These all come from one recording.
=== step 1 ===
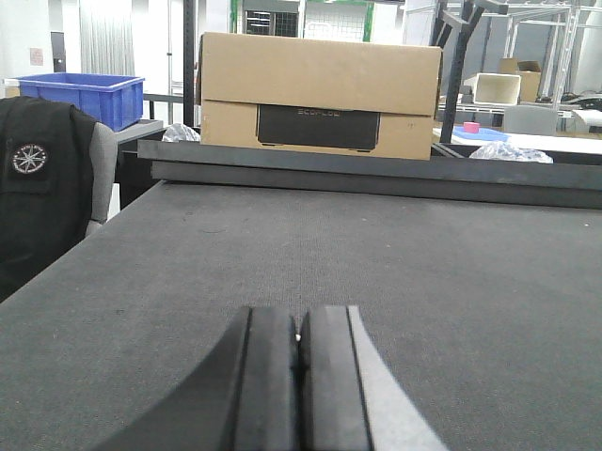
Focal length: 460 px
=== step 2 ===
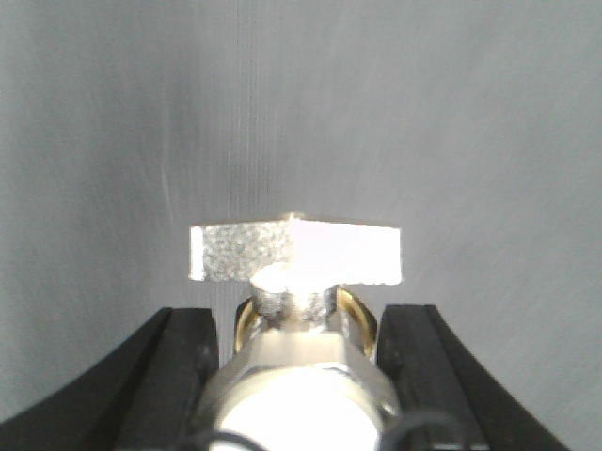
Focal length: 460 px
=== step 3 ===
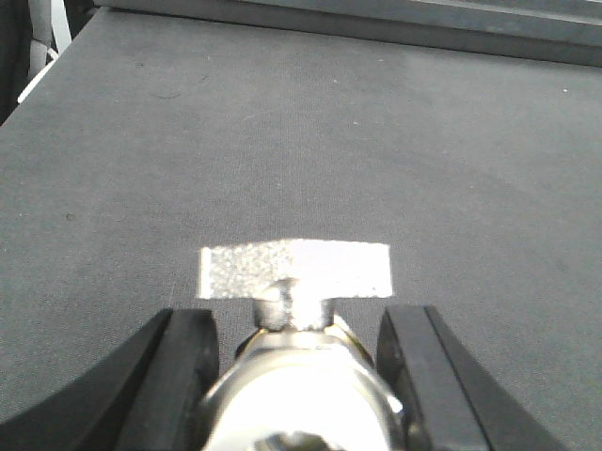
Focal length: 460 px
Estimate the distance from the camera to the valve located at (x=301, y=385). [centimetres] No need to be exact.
~9 centimeters
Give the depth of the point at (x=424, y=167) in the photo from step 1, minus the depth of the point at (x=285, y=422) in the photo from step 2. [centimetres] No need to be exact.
89 centimeters
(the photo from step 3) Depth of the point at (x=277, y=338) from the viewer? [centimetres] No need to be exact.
~10 centimeters
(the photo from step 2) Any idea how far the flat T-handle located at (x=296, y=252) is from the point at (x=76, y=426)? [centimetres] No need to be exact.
~5 centimeters
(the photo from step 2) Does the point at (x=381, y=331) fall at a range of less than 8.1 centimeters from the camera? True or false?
False
